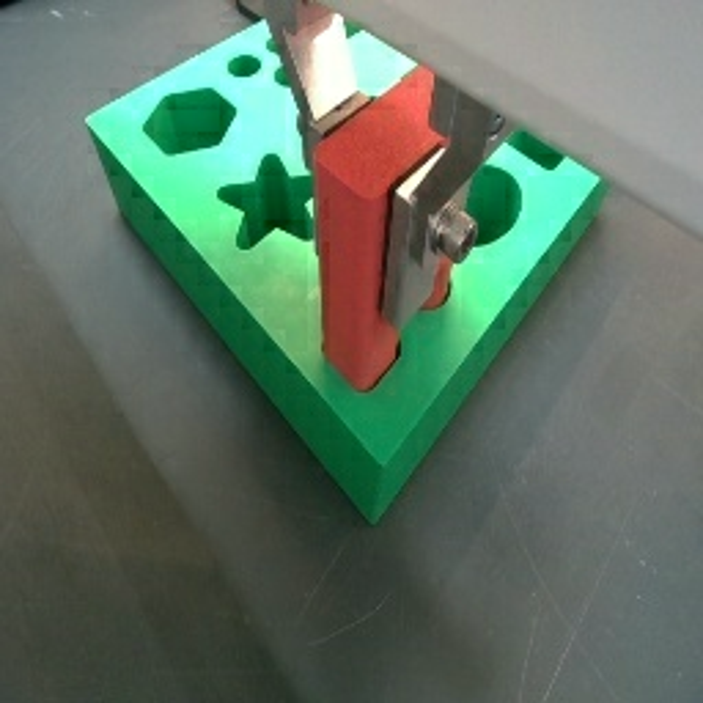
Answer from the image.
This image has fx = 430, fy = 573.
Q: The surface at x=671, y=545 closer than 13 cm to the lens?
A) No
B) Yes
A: A
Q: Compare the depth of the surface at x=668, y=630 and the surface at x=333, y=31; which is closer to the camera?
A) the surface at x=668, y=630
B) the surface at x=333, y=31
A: B
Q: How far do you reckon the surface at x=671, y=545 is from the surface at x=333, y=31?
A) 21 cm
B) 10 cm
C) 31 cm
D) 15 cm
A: A
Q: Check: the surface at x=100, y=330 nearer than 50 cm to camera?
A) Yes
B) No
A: A
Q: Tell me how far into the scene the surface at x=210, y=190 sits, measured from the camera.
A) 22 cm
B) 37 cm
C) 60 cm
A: A
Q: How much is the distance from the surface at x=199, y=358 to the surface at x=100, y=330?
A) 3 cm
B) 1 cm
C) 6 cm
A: C
